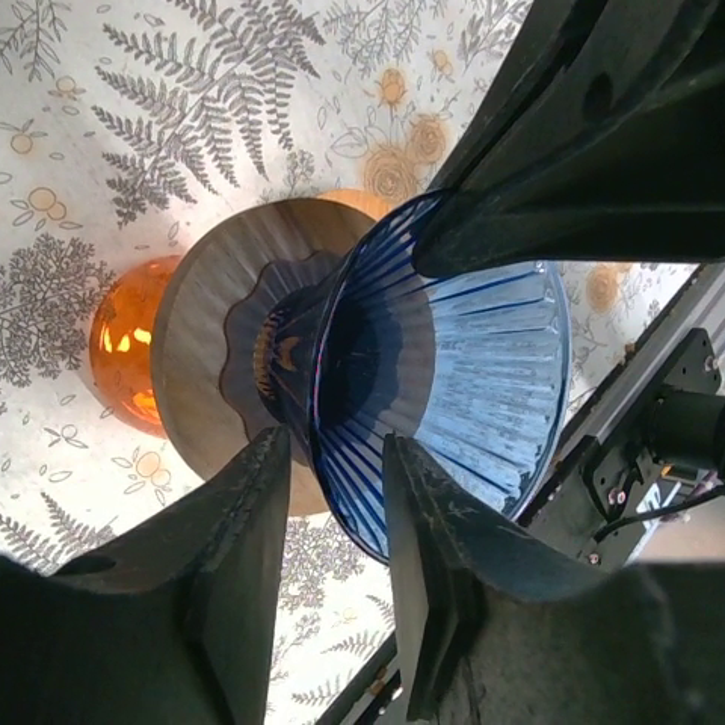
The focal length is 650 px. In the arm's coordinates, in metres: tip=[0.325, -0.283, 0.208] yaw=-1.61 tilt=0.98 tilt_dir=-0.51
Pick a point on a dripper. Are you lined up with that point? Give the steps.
Dripper: pixel (459, 364)
Where the gripper would land if it went straight down: (118, 397)
Offset right in the image ≈ 0.066 m
Offset up in the image ≈ 0.018 m
Image right, in the arm's axes = (cos(yaw), sin(yaw)) = (cos(-1.61), sin(-1.61)) = (-0.039, -0.999)
Image up, in the arm's axes = (-sin(yaw), cos(yaw)) = (0.999, -0.039)
Move = offset right × image right + offset up × image up = 0.066 × (-0.039, -0.999) + 0.018 × (0.999, -0.039) = (0.015, -0.067) m
Goal = tip + move = (0.325, -0.283) + (0.015, -0.067) = (0.340, -0.350) m
Distance to move = √(0.015² + (-0.067)²) = 0.069 m
Lined up (within 0.02 m)? 0.069 ≥ 0.02, so no
